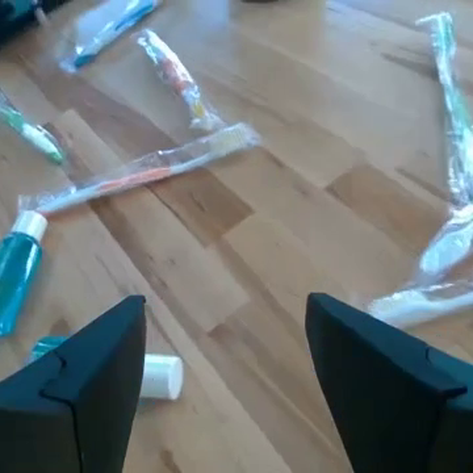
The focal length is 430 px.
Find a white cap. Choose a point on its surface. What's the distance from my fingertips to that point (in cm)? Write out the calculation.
Where the fingertips would meet: at (233, 308), depth ~ 10.9 cm
White cap: at (162, 385), depth ~ 22.3 cm
Forward = object depth - fingertip depth = 22.3 - 10.9 = 11.4 cm
Right of the fingertips ~ -2.6 cm
Down from the fingertips ~ 6.0 cm
Distance = sqrt(forward**2 + right**2 + down**2) = sqrt(11.4**2 + (-2.6)**2 + 6.0**2) = 13.1 cm
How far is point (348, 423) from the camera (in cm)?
8.5
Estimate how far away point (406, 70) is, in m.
0.337
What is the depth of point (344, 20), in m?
0.394
